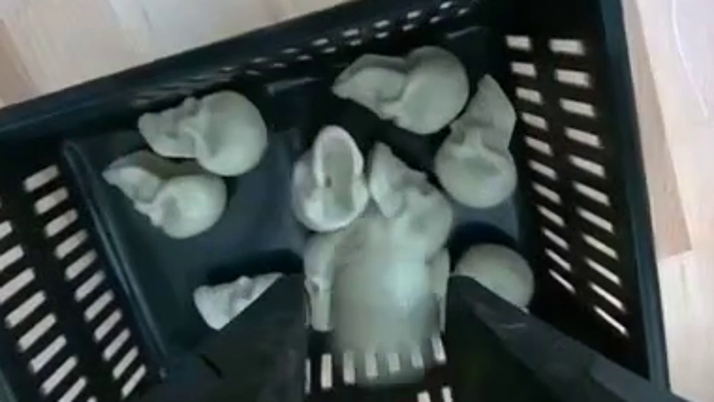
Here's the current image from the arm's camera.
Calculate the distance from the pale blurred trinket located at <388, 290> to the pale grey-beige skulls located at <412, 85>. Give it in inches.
Roughly 2 in in a straight line.
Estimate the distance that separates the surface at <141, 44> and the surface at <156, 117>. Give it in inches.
It comes to 1 in.
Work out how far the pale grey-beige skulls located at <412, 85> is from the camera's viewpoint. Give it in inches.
Approximately 6 in.
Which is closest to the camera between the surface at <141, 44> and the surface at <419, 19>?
the surface at <419, 19>
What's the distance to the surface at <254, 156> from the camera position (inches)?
Estimated at 6 in.
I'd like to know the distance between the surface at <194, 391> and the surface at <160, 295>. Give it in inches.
I'd say 5 in.
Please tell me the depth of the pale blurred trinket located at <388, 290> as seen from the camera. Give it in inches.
Depth: 7 in.
